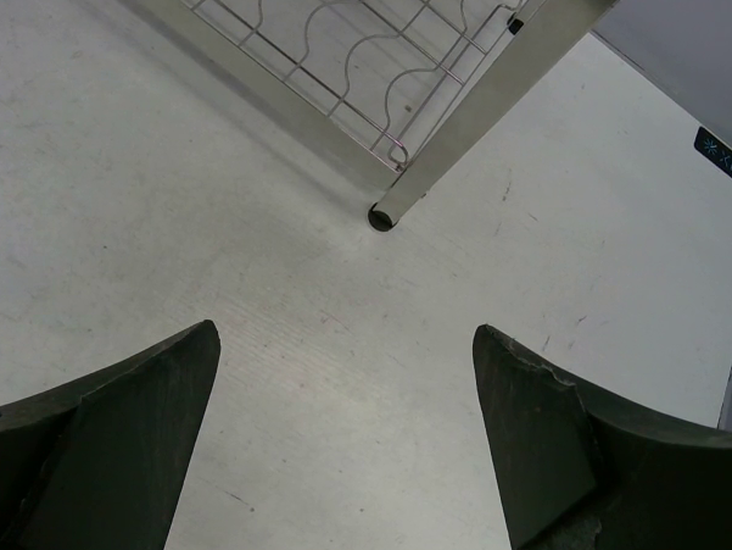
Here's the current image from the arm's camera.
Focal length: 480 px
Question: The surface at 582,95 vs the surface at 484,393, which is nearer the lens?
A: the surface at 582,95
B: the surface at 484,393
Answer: B

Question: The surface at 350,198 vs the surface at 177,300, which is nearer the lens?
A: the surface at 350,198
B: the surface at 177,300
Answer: B

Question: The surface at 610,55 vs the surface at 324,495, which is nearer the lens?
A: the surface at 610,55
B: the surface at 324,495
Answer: B

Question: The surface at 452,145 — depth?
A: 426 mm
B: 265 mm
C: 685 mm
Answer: B

